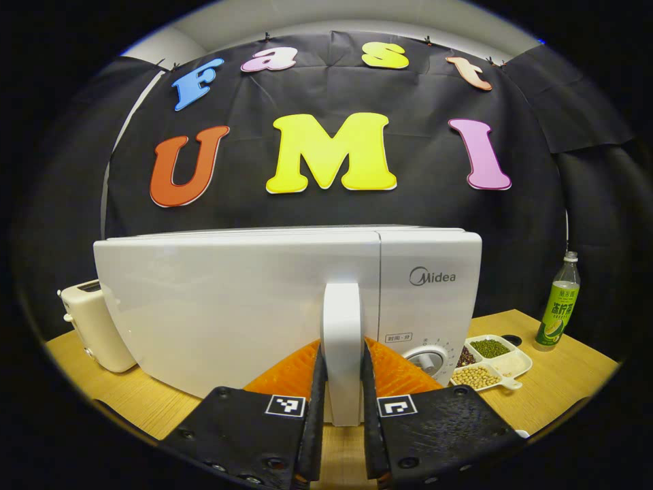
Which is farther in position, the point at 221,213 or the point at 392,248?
the point at 221,213

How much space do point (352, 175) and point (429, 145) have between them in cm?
26.4

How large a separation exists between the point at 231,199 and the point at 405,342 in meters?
0.602

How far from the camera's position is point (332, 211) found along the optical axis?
559mm

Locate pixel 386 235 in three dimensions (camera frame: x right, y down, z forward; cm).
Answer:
(3.7, -0.6, 12.9)

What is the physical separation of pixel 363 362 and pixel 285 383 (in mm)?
48

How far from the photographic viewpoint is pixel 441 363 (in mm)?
129

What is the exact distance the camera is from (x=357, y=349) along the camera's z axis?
0.358 feet

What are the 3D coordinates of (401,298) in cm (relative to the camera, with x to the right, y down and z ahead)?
(4.8, 4.0, 13.1)

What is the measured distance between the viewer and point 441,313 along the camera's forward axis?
0.427 feet

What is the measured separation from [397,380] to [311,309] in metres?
0.074

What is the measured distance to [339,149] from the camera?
55.6 cm

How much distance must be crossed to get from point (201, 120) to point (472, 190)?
3.146ft

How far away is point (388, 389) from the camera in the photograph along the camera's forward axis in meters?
0.075

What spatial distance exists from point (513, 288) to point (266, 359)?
2.494ft

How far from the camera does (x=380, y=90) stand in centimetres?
54.4

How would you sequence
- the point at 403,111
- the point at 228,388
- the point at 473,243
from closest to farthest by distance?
the point at 228,388
the point at 473,243
the point at 403,111

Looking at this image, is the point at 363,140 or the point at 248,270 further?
the point at 363,140

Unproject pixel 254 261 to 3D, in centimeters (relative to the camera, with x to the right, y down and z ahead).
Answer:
(-4.7, 1.2, 13.7)

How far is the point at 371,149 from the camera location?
0.547m

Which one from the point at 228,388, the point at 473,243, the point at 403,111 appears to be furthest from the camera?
the point at 403,111

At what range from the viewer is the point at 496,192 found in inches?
20.00

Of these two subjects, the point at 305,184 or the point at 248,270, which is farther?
the point at 305,184
